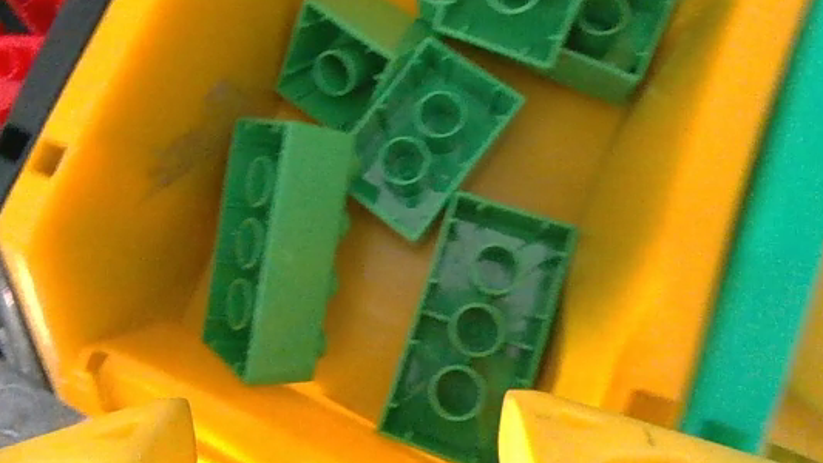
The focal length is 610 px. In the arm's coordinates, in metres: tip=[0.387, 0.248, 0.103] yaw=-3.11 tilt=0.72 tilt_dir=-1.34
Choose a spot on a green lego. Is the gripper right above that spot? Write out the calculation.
Green lego: pixel (479, 338)
Spot straight below the gripper: (388, 398)
Offset right in the picture ≈ 0.022 m
Offset up in the picture ≈ 0.013 m
Picture right, in the arm's axes = (cos(yaw), sin(yaw)) = (cos(-3.11), sin(-3.11)) = (-1.000, -0.032)
Picture up, in the arm's axes = (-sin(yaw), cos(yaw)) = (0.032, -1.000)
Move = offset right · picture right + offset up · picture up = 0.022 · (-1.000, -0.032) + 0.013 · (0.032, -1.000) = (-0.022, -0.014) m
Target = tip + move = (0.387, 0.248) + (-0.022, -0.014) = (0.365, 0.234) m
Distance to move = √((-0.022)² + (-0.014)²) = 0.026 m
Lined up (within 0.02 m)? 0.026 ≥ 0.02, so no
